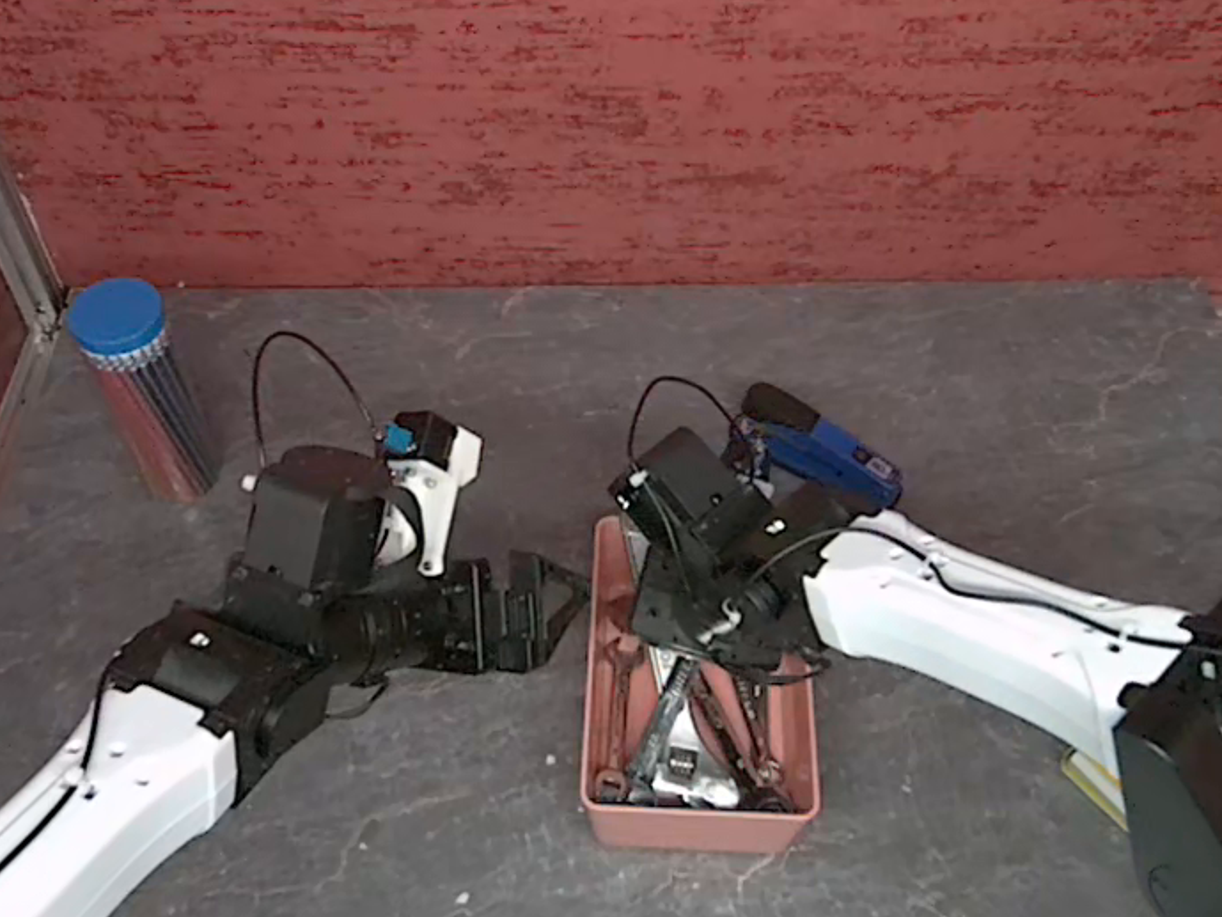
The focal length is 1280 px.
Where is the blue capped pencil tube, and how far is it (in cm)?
(117, 327), 93.7 cm
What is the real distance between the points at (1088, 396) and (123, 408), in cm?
82.9
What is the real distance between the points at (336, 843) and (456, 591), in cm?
29.0
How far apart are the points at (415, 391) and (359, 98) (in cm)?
26.1
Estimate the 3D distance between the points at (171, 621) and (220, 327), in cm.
66.1
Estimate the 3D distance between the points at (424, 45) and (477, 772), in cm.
57.8
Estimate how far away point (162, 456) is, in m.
1.04
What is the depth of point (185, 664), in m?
0.58
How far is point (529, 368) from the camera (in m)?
1.19
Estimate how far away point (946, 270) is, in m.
1.25
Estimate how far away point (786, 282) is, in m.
1.25
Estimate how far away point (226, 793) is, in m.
0.57
